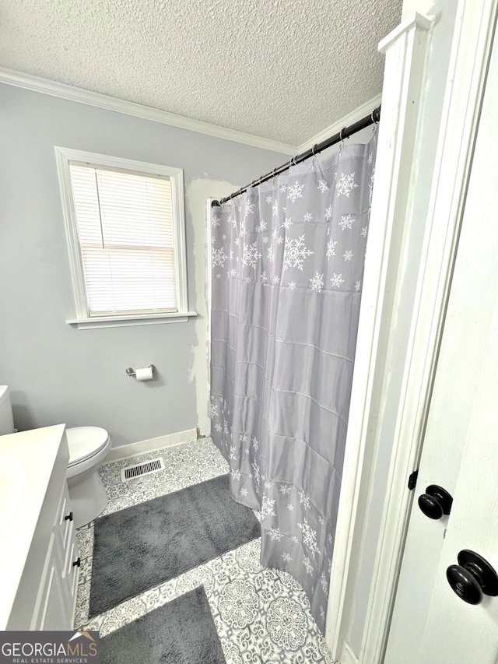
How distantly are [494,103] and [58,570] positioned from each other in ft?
5.45

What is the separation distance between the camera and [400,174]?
657 mm

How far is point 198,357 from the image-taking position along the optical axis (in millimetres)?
2184

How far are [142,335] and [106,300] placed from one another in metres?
0.34

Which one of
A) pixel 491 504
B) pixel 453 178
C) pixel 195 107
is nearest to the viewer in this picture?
pixel 491 504

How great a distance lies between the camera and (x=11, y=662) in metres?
0.57

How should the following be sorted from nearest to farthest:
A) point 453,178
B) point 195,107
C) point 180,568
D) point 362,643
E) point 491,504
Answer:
point 491,504 < point 453,178 < point 362,643 < point 180,568 < point 195,107

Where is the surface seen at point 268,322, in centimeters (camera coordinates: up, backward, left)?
(5, -136, -10)

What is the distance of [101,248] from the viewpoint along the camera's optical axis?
1749 millimetres

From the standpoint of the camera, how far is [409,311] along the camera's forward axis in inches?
27.3

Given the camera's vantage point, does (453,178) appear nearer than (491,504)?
No

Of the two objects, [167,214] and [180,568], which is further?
[167,214]

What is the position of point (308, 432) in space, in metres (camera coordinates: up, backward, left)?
(-0.42, -1.11, -0.25)

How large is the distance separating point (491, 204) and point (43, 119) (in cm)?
213

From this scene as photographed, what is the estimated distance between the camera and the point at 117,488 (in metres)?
1.79

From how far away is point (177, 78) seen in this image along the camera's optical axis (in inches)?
55.1

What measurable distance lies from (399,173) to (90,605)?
6.48ft

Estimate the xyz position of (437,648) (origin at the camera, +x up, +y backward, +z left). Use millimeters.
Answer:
(-586, -487, -349)

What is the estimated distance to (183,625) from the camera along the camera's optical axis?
42.9 inches

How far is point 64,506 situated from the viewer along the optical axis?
3.45 ft

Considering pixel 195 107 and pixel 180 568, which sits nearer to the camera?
pixel 180 568

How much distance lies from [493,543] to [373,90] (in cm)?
199

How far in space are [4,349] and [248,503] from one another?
178 cm
